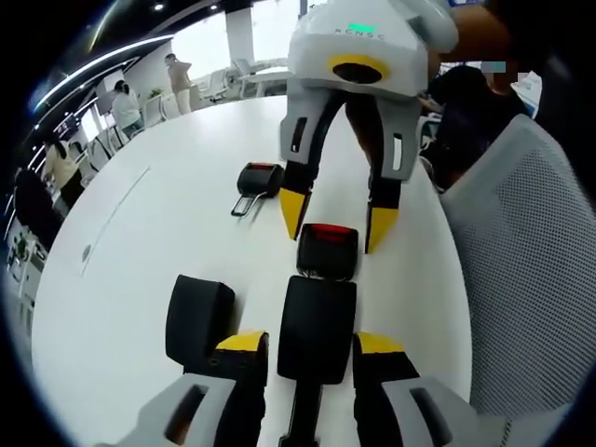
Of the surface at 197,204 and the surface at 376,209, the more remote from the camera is the surface at 197,204.
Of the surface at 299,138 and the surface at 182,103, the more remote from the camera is the surface at 182,103.
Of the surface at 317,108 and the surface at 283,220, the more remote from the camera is the surface at 283,220.
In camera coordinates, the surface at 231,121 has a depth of 43 centimetres.
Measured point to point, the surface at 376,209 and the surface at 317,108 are 9 centimetres apart.
